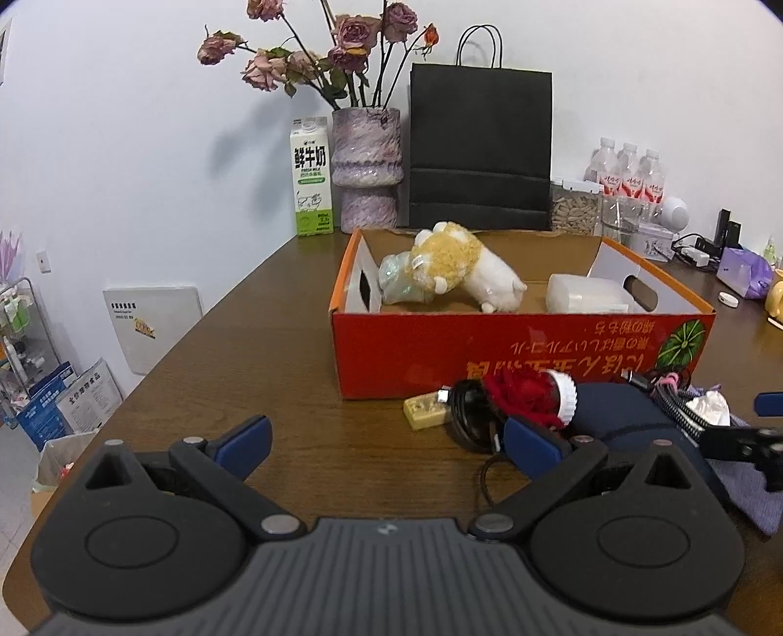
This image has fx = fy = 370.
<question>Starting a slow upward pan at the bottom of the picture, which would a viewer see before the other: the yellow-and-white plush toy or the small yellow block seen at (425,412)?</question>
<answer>the small yellow block</answer>
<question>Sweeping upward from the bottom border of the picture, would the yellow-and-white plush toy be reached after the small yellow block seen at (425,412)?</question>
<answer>yes</answer>
